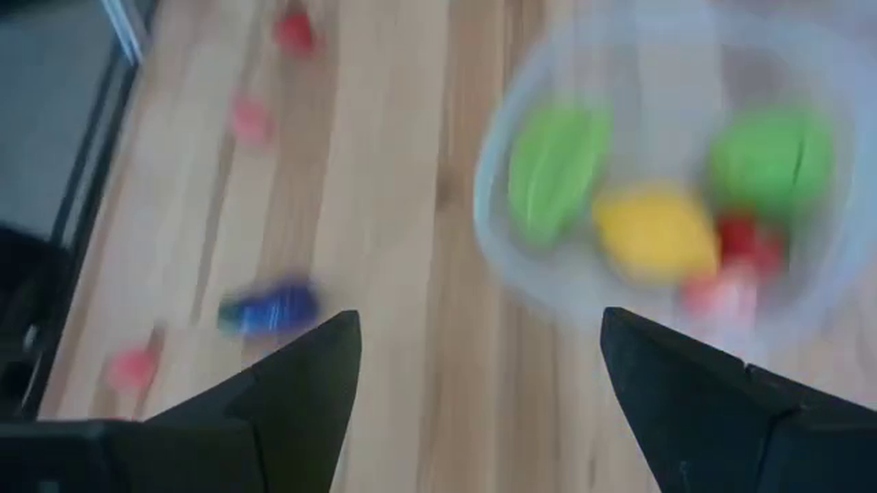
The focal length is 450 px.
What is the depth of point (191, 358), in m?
0.318
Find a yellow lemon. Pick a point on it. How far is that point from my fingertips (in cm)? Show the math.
Where the fingertips would meet: pixel (484, 324), depth ≈ 10.9 cm
Yellow lemon: pixel (655, 232), depth ≈ 20.3 cm
Ahead = object depth - fingertip depth = 20.3 - 10.9 = 9.4 cm
Right of the fingertips ≈ 8.8 cm
Down from the fingertips ≈ -2.6 cm
Distance = sqrt(ahead^2 + right^2 + down^2) = sqrt(9.4^2 + 8.8^2 + (-2.6)^2) = 13.1 cm
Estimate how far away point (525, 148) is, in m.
0.242
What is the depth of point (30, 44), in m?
0.517
